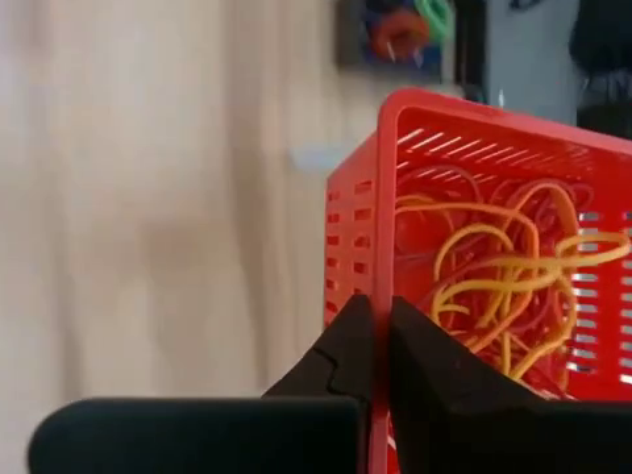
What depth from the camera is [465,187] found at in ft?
0.53

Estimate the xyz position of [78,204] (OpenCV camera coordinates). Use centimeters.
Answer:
(-15.3, -2.1, 28.3)

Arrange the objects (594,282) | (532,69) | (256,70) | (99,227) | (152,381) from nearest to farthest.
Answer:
(594,282) < (99,227) < (152,381) < (256,70) < (532,69)

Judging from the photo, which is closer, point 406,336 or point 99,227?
point 406,336

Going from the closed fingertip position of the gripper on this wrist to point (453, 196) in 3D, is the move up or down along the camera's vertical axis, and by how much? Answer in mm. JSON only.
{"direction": "up", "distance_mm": 35}

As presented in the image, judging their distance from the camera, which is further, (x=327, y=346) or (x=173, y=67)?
(x=173, y=67)

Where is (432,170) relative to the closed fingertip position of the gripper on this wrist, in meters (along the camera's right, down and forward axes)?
(0.025, -0.044, 0.045)

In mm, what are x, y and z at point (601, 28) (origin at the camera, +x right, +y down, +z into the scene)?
(1361, -997, 1943)

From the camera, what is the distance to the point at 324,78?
1.218 feet

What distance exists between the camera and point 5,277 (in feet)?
0.88

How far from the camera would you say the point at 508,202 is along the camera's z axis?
0.534 ft

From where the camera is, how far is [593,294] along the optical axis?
0.596ft

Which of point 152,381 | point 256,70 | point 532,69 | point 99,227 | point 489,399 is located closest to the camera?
point 489,399

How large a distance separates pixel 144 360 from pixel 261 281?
103 millimetres

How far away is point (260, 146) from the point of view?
1.132 feet

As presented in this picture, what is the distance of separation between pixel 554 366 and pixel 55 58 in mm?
324

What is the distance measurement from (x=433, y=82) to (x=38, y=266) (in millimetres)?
375

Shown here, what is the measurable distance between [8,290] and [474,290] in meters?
0.27

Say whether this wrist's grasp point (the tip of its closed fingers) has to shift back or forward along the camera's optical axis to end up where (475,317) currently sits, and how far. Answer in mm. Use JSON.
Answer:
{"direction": "forward", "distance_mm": 52}

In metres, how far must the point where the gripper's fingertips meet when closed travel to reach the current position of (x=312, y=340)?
0.29

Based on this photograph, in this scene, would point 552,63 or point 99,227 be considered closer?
point 99,227

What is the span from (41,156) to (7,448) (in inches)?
7.19

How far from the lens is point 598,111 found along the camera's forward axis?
211.2 centimetres

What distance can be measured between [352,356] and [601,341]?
0.16 m

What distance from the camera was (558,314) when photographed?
0.556ft

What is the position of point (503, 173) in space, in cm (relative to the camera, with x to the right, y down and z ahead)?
(7.2, -2.4, 15.8)

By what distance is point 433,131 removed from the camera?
0.396 ft
